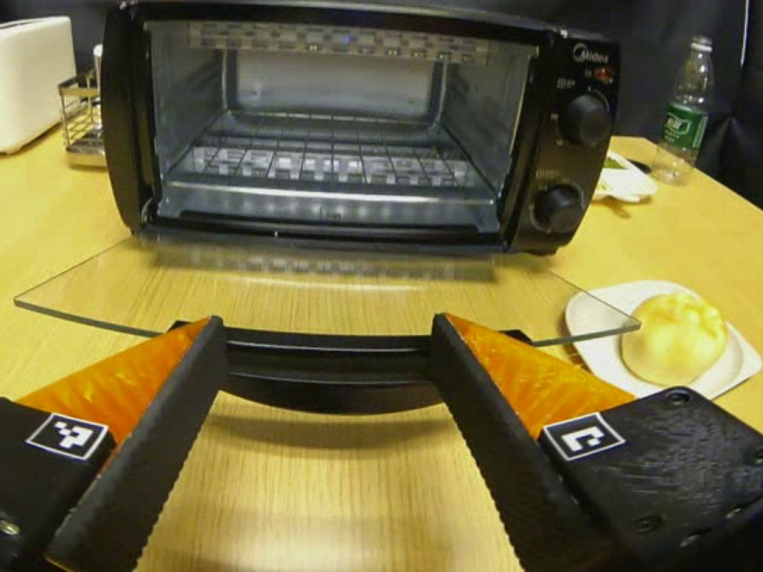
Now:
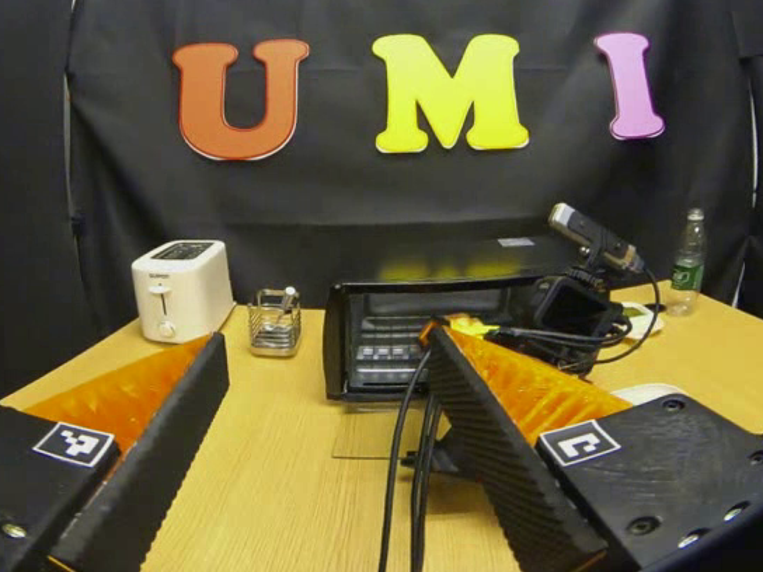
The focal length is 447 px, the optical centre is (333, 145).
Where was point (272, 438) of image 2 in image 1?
[27, 286]
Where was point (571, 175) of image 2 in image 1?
out of view
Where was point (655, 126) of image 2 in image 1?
out of view
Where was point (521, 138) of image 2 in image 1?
out of view
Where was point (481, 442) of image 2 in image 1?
on the gripper
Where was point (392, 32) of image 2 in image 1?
out of view
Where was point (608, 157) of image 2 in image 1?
out of view
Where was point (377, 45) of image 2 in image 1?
out of view
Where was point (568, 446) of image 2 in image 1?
on the gripper
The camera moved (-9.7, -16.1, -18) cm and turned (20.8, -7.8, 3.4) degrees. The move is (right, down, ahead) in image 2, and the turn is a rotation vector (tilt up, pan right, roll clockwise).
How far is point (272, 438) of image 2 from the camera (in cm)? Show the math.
In image 1: (27, 286)
Lens distortion: too large to triangulate
Depth by eye ≈ 37.8 cm
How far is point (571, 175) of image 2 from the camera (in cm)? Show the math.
In image 1: out of view, so can't triangulate
Depth by eye ≈ 84.8 cm
